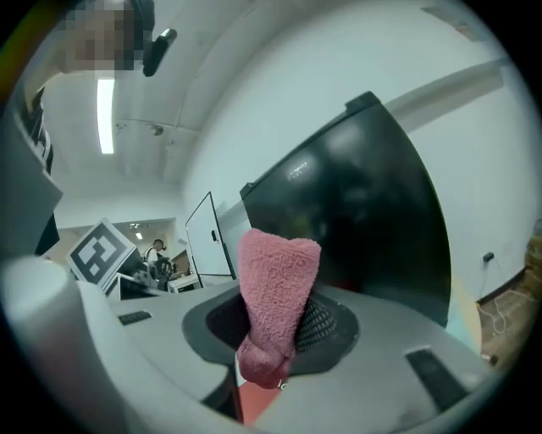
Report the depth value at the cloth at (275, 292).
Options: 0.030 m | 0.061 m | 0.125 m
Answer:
0.061 m
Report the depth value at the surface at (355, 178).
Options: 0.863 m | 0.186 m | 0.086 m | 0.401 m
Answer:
0.186 m
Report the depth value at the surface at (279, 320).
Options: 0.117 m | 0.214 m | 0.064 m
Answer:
0.064 m
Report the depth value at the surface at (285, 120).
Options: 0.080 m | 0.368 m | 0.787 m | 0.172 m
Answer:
0.787 m
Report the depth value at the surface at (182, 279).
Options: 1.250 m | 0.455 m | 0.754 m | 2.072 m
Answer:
2.072 m
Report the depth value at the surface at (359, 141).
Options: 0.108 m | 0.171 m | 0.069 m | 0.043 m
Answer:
0.171 m
